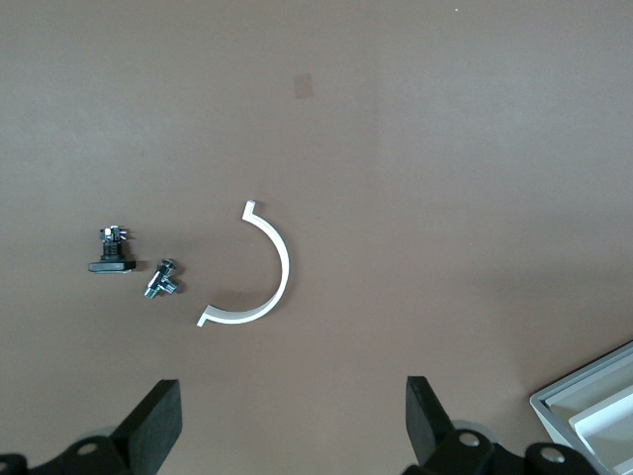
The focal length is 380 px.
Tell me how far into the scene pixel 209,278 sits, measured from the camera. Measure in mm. approximately 548 mm
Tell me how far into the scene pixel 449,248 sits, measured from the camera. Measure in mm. approximately 539 mm
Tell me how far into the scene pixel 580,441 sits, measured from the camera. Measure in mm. approximately 474 mm
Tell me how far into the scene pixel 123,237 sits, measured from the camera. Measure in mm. approximately 534 mm
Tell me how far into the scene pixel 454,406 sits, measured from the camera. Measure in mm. approximately 587 mm
